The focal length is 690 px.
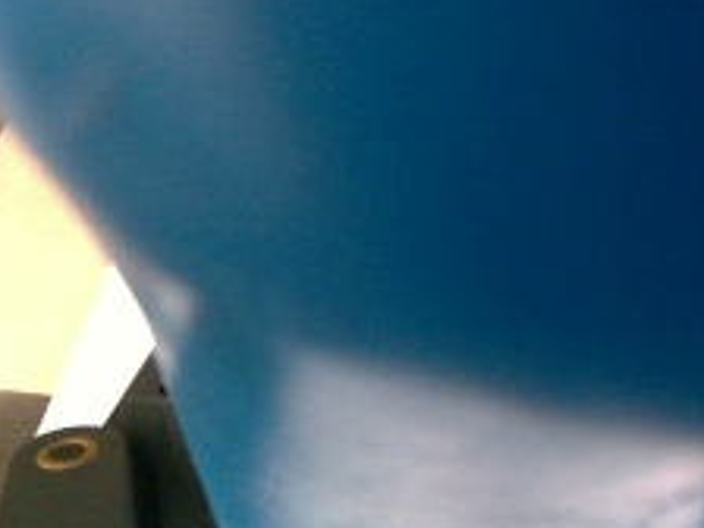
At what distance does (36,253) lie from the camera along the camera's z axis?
125.3cm

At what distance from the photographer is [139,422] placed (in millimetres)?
83

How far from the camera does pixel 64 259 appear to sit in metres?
1.242

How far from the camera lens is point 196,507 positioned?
0.082 m

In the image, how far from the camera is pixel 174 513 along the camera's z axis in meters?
0.083

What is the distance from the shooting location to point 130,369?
340 millimetres

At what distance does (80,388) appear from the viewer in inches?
13.13
